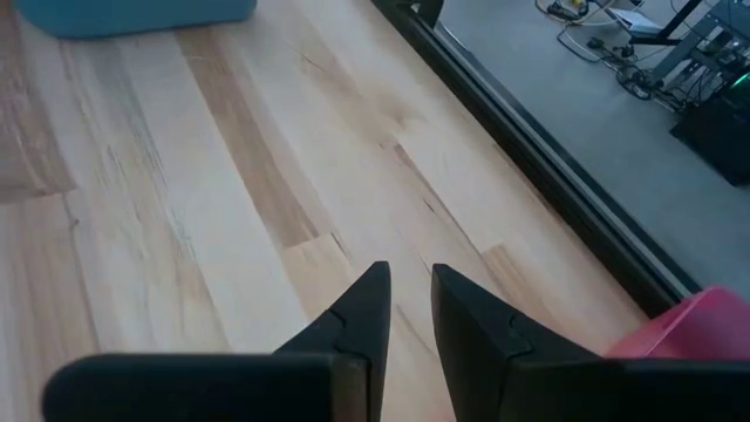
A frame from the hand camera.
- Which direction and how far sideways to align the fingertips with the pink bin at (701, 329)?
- Right: 0.165 meters.
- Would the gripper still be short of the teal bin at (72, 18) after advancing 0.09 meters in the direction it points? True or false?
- True.
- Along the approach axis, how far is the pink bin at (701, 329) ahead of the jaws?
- 0.074 meters.
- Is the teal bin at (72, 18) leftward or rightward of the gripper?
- Left.
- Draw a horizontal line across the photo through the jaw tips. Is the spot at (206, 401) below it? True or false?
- True.
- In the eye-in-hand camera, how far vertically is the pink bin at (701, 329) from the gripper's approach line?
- Down: 0.074 meters.
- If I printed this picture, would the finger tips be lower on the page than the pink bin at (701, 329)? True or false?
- False.
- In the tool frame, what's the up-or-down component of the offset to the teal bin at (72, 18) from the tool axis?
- Up: 0.093 meters.
